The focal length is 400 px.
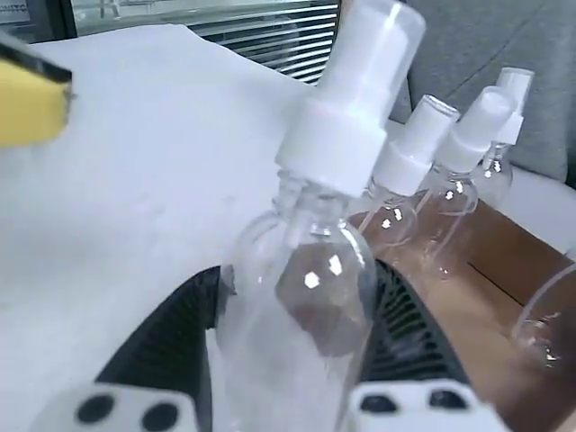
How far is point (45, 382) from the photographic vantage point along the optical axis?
0.225m

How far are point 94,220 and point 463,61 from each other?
40.3cm

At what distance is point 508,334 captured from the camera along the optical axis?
0.287 metres

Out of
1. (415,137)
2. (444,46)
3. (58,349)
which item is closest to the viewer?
(415,137)

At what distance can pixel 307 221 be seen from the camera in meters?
0.101

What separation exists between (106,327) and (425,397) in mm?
237

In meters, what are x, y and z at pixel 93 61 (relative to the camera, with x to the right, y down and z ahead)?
(-0.289, -0.218, 0.575)

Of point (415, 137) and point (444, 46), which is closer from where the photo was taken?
point (415, 137)

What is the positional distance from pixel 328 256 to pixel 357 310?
20 mm

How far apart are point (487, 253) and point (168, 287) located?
0.778 feet

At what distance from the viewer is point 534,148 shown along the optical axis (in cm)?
43.1

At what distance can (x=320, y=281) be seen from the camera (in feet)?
0.342

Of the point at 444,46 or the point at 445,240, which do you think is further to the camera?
the point at 444,46

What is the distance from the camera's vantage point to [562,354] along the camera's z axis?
0.265 m

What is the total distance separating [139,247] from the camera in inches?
12.56

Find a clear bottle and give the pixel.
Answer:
(297, 297)

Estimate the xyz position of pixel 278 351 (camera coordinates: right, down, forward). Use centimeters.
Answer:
(-0.5, 3.5, 10.5)

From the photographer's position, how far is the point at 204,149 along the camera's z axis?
0.452m
